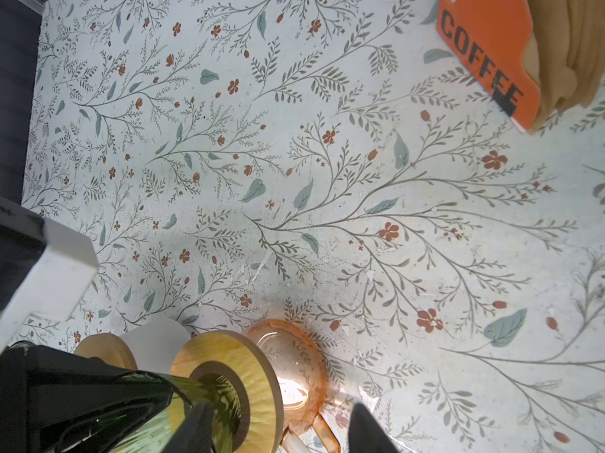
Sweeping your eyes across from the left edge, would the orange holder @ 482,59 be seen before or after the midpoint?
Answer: after
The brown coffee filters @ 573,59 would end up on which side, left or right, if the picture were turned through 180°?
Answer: left
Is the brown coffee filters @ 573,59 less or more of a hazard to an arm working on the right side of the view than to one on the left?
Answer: more
